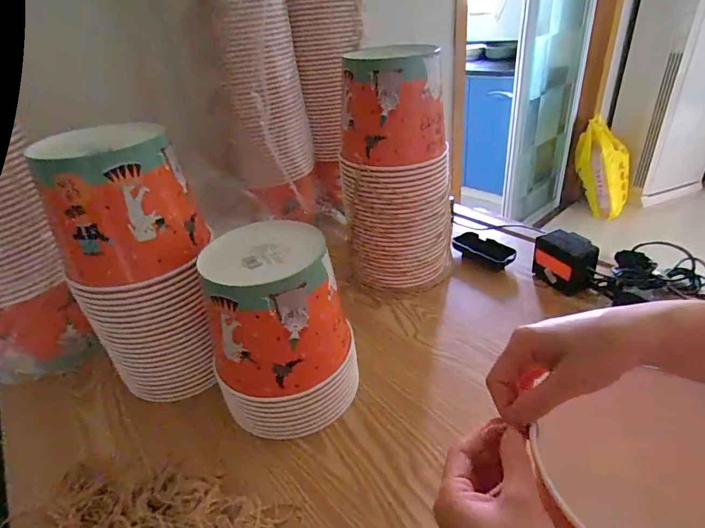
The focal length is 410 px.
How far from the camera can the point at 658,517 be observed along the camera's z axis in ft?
1.246

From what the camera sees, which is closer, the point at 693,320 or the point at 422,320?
the point at 693,320

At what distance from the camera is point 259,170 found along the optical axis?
27.98 inches

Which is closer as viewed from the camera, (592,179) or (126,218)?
(126,218)

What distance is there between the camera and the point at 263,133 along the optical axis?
0.678 m

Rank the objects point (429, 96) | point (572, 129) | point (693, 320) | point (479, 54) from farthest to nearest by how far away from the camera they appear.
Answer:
point (479, 54)
point (572, 129)
point (429, 96)
point (693, 320)

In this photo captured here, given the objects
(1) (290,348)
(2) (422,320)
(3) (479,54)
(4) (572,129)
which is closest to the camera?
(1) (290,348)

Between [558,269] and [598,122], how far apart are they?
1.958 metres

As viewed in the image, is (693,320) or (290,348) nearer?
(693,320)

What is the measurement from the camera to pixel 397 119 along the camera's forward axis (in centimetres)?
52.2

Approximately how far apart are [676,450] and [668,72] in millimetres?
2446

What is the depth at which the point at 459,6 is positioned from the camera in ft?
6.141

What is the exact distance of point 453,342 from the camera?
1.814 feet

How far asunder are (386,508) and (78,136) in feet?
1.569

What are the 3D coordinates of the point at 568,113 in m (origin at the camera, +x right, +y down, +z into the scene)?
(1.064, -0.744, 2.024)

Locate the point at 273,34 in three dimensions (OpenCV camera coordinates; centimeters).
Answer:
(-12.4, -36.0, 64.4)

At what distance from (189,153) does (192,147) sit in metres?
0.012

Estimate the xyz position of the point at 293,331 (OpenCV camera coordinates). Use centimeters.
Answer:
(-5.7, 6.4, 39.2)

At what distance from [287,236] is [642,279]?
0.507 metres

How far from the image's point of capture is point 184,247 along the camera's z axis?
44.9 cm

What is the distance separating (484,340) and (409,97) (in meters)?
0.328

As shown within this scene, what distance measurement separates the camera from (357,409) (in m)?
0.474

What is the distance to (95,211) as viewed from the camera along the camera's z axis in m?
0.390
